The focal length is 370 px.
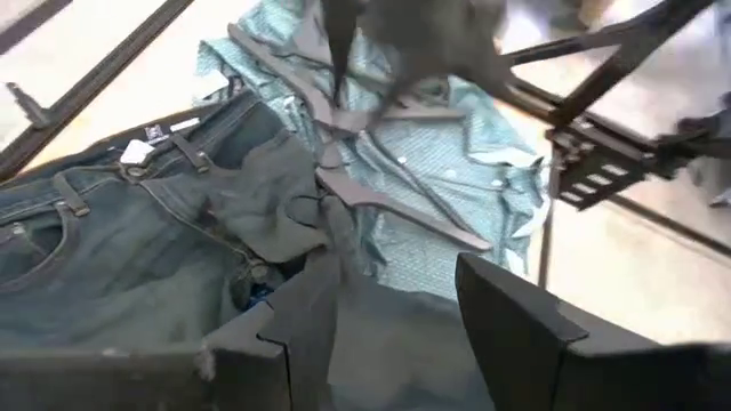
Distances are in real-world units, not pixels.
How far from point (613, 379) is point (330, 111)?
60.2cm

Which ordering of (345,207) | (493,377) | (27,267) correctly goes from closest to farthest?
(493,377) → (27,267) → (345,207)

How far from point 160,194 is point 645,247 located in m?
2.170

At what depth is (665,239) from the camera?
190.1cm

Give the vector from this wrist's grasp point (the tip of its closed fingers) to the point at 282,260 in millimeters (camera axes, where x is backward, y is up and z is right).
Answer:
(-339, -44, -114)

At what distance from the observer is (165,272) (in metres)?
0.421

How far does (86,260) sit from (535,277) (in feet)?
1.974

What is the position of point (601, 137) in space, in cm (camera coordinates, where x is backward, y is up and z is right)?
(-76.5, 14.9, 48.6)

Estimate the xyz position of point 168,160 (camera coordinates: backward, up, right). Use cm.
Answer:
(-49.5, 6.5, -26.9)

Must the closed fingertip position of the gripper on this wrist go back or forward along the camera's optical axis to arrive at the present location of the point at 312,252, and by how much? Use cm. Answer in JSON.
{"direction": "forward", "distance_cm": 35.2}

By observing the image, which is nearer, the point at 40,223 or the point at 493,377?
the point at 493,377

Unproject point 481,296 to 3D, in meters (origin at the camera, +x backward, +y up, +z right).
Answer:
(-0.088, -0.021, 0.027)

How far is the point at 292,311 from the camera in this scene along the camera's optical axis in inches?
2.70

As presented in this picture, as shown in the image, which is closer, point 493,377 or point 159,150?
point 493,377

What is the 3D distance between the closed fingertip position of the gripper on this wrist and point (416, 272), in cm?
44.4

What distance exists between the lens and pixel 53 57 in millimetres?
512

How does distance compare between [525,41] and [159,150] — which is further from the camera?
[525,41]

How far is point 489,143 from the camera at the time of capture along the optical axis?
0.688 metres

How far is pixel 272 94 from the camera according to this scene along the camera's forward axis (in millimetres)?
598

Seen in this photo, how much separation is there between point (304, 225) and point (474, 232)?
10.96 inches

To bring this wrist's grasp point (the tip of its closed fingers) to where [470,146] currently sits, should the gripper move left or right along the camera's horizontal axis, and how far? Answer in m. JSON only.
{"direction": "right", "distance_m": 0.174}

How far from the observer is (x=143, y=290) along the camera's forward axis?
0.405 meters

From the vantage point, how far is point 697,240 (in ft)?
6.417

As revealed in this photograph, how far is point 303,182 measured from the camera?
0.508 metres

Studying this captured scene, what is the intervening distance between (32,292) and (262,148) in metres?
0.299

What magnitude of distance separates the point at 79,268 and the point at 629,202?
7.567ft

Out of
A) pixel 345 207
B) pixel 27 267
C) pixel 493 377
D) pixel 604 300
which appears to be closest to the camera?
pixel 493 377
